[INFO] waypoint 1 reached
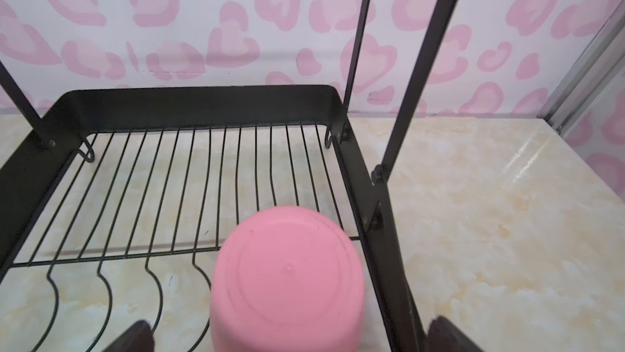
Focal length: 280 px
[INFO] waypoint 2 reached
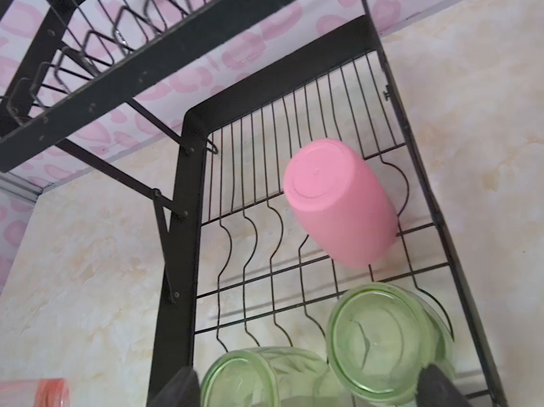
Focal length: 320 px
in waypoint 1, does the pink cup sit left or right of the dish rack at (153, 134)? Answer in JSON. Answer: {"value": "right"}
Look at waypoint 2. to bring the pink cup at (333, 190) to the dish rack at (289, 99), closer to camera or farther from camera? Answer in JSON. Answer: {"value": "farther"}
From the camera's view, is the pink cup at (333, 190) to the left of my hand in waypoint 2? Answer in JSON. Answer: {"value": false}
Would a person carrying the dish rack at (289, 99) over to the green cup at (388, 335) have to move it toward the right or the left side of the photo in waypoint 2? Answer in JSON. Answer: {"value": "right"}
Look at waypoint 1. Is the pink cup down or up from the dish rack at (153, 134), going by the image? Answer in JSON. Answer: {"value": "down"}
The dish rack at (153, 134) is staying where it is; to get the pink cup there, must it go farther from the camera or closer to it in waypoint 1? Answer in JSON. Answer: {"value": "farther"}
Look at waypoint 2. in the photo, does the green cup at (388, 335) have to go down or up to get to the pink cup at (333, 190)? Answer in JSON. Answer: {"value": "up"}
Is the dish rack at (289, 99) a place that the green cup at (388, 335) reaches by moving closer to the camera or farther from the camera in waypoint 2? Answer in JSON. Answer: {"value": "farther"}
